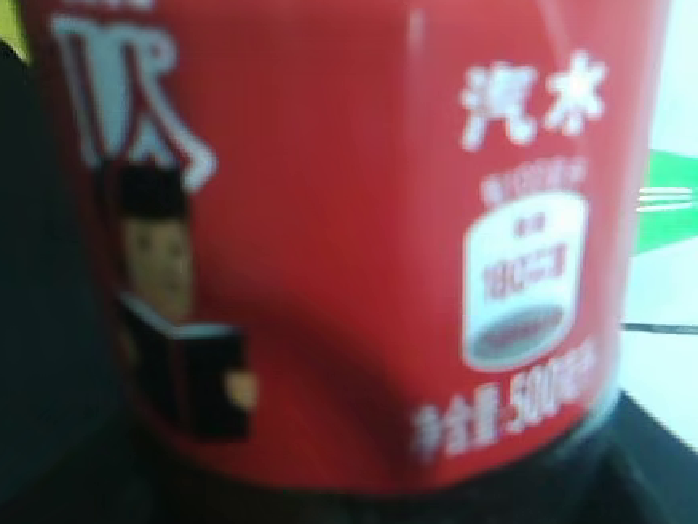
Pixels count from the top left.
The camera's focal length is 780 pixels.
**Question:** Let me know the depth of pixel 607,428. Answer in inches. Roughly is fine. Tell me briefly.
**Answer:** The depth is 3 inches.

**Question:** Measure how far pixel 638,373 and pixel 152,398 are from each other. Answer in inches. Roughly is fine. Tell me briefly.
**Answer:** 14 inches

**Question:** What's the depth of the red label at pixel 339,168 in this frame? Answer in inches. Roughly is fine. Tell me briefly.
**Answer:** Roughly 2 inches from the viewpoint.

